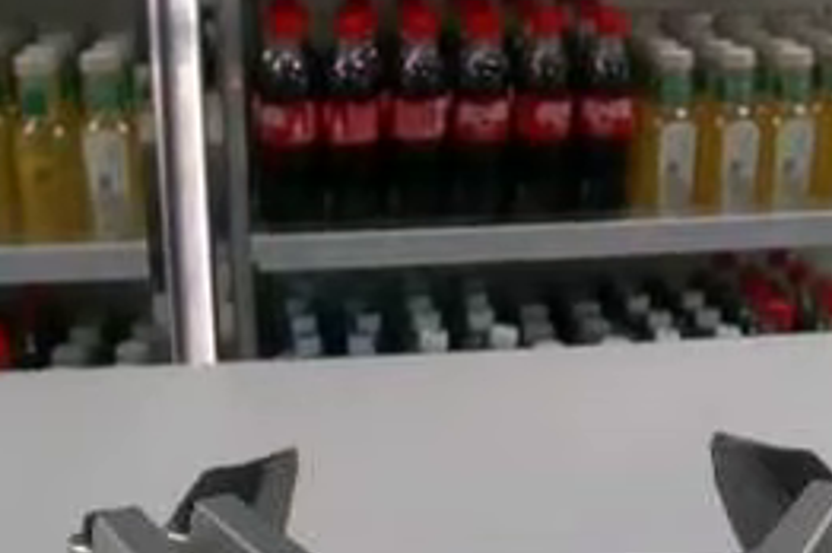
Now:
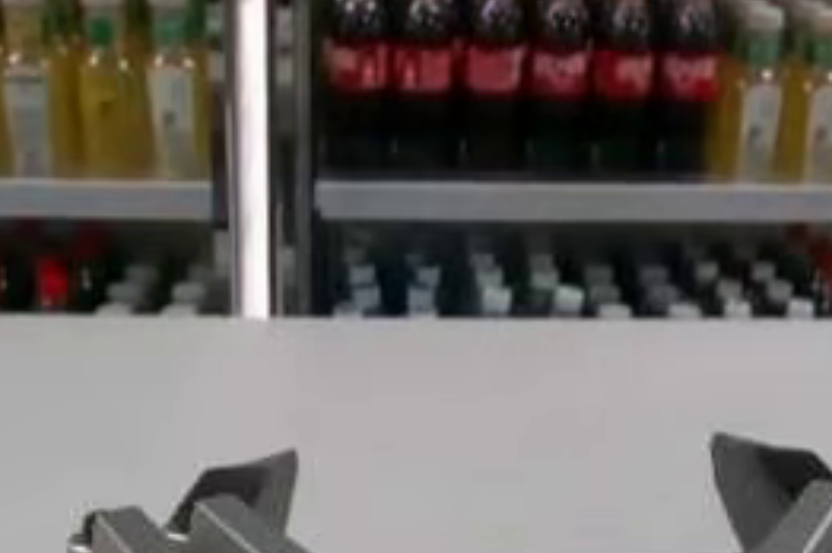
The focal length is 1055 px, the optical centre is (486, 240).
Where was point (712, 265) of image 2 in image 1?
[644, 298]
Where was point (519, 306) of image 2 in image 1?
[456, 347]
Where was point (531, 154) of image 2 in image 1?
[461, 198]
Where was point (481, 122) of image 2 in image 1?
[410, 170]
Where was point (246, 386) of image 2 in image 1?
[175, 429]
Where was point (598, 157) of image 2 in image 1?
[525, 198]
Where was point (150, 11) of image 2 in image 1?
[83, 78]
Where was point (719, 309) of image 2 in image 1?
[650, 337]
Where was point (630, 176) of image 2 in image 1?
[557, 215]
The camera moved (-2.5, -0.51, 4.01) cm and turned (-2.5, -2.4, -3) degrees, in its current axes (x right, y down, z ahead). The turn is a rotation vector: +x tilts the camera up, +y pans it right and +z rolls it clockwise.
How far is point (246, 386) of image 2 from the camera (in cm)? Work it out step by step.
Match in image 1: (175, 429)
Lens distortion: small
With the camera's turn undone = (175, 429) rotated by (2.5, 2.4, 3) degrees = (216, 365)
Shift in x = 216 - 246 = -30 px
Pixels from centre = 216 - 486 = -270 px
Depth = (focal length * move right - pixels from centre * move ahead) / shift = (1055 * (-2.5) - (-270) * 4.01) / (-30) = (-2637.5 - (-1082.7)) / (-30) = -1554.8 / (-30) = 51.8 cm
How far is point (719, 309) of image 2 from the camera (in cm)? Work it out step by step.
Match in image 1: (650, 337)
Lens distortion: small
With the camera's turn undone = (650, 337) rotated by (2.5, 2.4, 3) degrees = (691, 301)
Shift in x = 691 - 719 = -28 px
Pixels from centre = 691 - 486 = 205 px
Depth = (focal length * move right - pixels from centre * move ahead) / shift = (1055 * (-2.5) - 205 * 4.01) / (-28) = (-2637.5 - 822.05) / (-28) = -3459.55 / (-28) = 123.6 cm
